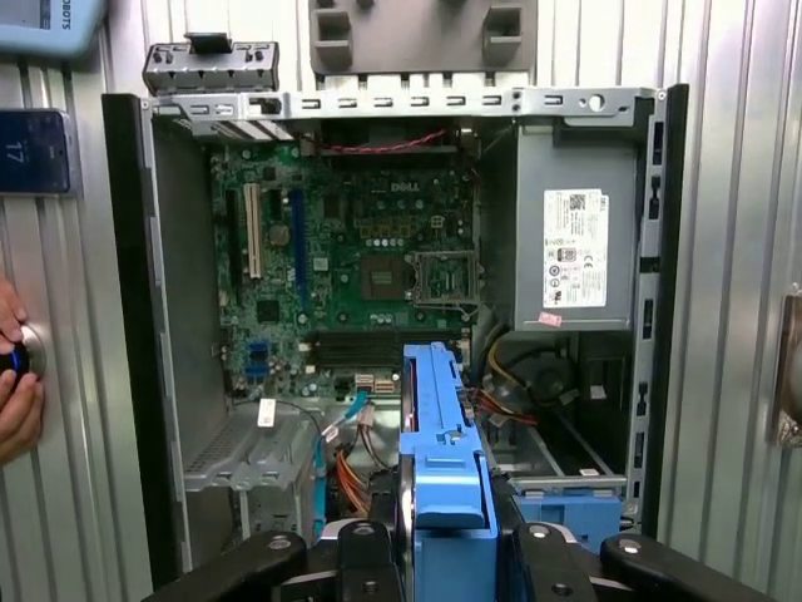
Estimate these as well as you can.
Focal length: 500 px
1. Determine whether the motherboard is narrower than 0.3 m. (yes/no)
yes
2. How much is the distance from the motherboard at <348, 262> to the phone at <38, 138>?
0.311 m
